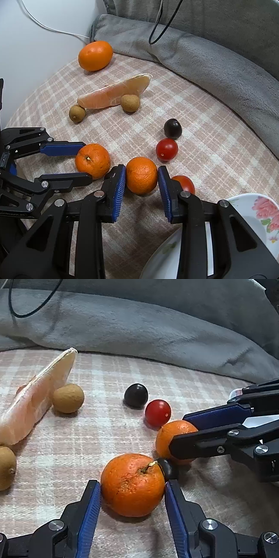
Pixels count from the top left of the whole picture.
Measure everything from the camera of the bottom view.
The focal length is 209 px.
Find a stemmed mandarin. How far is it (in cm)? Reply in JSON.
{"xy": [132, 485], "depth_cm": 11.3}
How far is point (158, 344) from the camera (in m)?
0.268
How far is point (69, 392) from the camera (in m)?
0.160
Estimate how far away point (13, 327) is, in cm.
19.4
